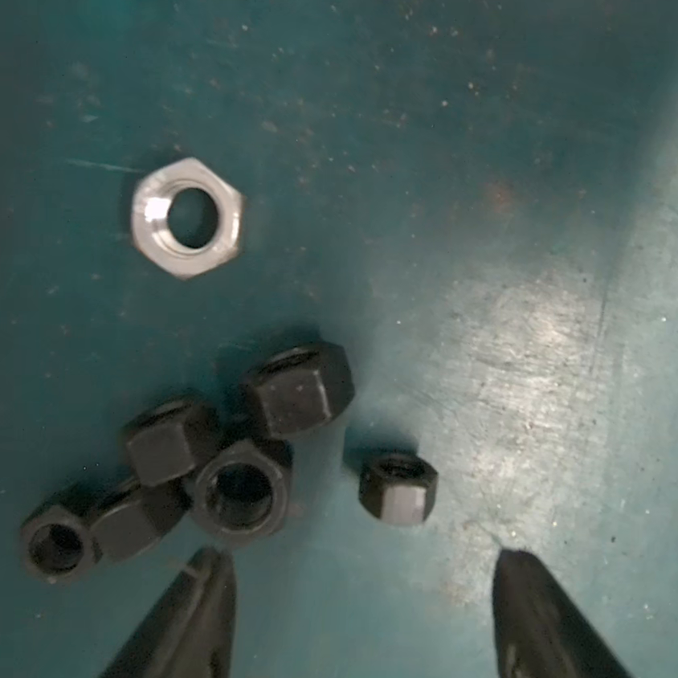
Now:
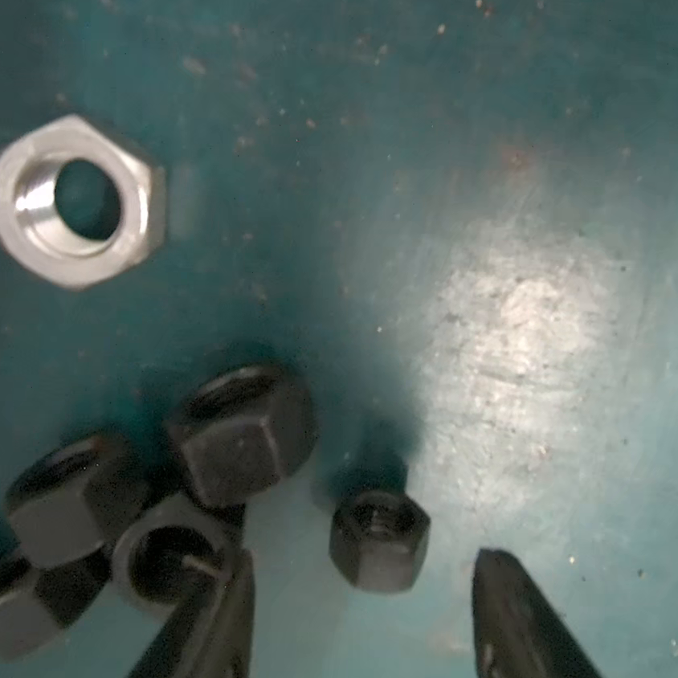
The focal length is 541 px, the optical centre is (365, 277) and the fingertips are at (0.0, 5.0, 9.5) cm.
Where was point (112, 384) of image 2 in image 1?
[195, 359]
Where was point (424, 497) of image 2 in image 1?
[433, 461]
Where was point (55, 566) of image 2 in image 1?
[158, 485]
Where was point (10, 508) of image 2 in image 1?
[128, 436]
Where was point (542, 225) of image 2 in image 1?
[521, 245]
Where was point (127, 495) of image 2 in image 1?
[208, 438]
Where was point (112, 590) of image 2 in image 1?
[191, 516]
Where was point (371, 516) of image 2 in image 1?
[391, 469]
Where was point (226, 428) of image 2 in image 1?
[289, 376]
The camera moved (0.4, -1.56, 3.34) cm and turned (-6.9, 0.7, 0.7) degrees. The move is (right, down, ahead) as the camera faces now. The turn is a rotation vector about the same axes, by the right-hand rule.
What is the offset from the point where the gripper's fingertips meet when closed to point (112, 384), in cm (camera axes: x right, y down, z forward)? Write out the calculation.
Match in image 1: (195, 359)
Lens distortion: small
Corrected for the turn = (195, 359) rotated by (6.9, -0.7, -0.7) degrees = (190, 296)
Parallax in y = 296 − 384 = -88 px
Pixels from centre = 296 − 277 = 19 px
Depth = (focal length × move down − pixels from centre × move ahead) / parallax = (541 × (-1.56) − 19 × 3.34) / (-88) = (-843.96 − 63.46) / (-88) = -907.42 / (-88) = 10.3 cm
Right of the camera = (x − centre x) × depth / focal length = (112 − 365) × 10.3 / 541 = -4.8 cm
Down from the camera = (y − centre y) × depth / focal length = (384 − 277) × 10.3 / 541 = 2.0 cm
From the fingertips = (right, down, depth) − fingertips = (-4.8, 2.0, 10.3) − (0.0, 5.0, 9.5) = (-4.8, -3.0, 0.8) cm
Between the fingers? no
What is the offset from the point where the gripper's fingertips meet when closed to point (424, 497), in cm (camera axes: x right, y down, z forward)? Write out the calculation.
Match in image 1: (433, 461)
Lens distortion: small
Corrected for the turn = (433, 461) rotated by (6.9, -0.7, -0.7) degrees = (426, 390)
Parallax in y = 390 − 497 = -107 px
Pixels from centre = 390 − 277 = 113 px
Depth = (focal length × move down − pixels from centre × move ahead) / parallax = (541 × (-1.56) − 113 × 3.34) / (-107) = (-843.96 − 377.42) / (-107) = -1221.38 / (-107) = 11.4 cm
Right of the camera ≈ 1.2 cm
Down from the camera ≈ 4.4 cm
From the fingertips = (right, down, depth) − fingertips = (1.2, 4.4, 11.4) − (0.0, 5.0, 9.5) = (1.2, -0.6, 1.9) cm
Between the fingers? no
